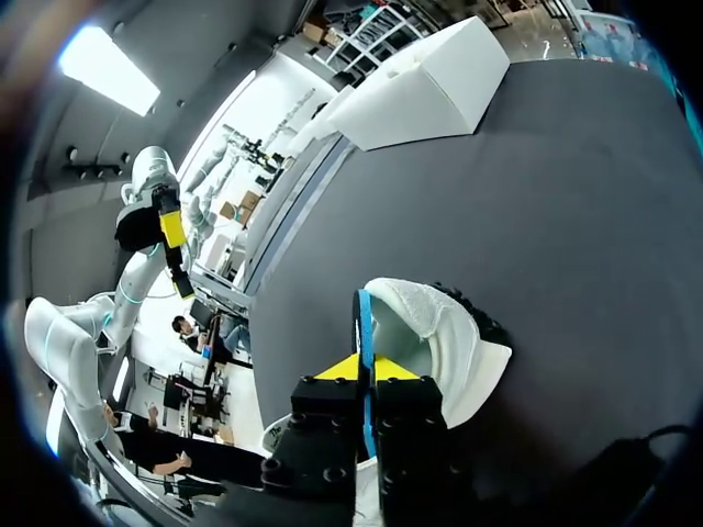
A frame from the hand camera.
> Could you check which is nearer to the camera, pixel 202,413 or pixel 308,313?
Pixel 308,313.
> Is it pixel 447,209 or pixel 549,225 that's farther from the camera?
Pixel 447,209.
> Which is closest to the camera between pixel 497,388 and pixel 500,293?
Pixel 497,388.
